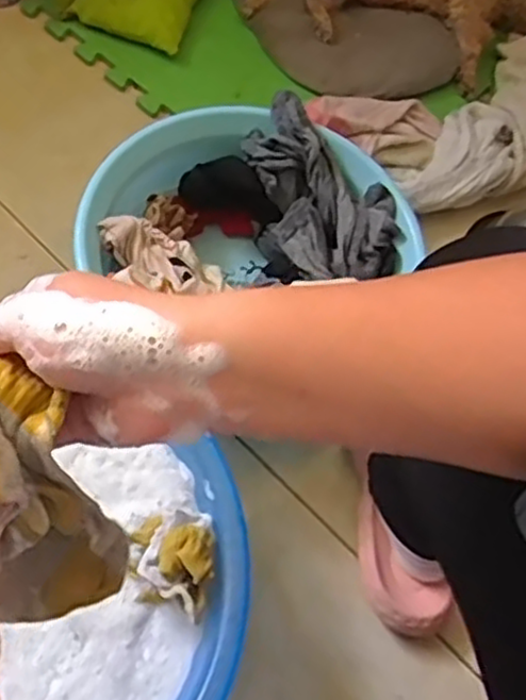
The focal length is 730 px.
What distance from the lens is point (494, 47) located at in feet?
3.460

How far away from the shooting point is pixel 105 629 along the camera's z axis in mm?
612

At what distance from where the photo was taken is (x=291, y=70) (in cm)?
97.6

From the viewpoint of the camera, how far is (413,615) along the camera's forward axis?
0.706 m

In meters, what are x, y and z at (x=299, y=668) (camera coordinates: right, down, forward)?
(0.027, 0.266, 0.708)

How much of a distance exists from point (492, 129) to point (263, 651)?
671mm

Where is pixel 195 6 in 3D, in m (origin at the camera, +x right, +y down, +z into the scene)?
(-0.099, -0.520, 1.018)

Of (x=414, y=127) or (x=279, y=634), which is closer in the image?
(x=279, y=634)

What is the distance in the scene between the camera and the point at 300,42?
0.984 m

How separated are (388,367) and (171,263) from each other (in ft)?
1.600

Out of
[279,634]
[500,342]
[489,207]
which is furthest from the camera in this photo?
[489,207]

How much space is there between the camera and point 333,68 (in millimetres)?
991

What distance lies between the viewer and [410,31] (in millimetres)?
1027

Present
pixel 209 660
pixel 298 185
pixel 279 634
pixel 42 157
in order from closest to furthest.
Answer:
pixel 209 660
pixel 279 634
pixel 298 185
pixel 42 157

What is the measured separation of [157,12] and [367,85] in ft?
1.055

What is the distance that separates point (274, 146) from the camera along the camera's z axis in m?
0.764

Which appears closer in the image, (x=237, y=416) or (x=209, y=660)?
(x=237, y=416)

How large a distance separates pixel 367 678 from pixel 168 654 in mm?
202

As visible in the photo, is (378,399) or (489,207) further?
(489,207)

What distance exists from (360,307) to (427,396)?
0.039m

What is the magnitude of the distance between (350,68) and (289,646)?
0.723 meters

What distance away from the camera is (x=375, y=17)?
1028 millimetres

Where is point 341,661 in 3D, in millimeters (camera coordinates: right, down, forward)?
(64, 263, 722)
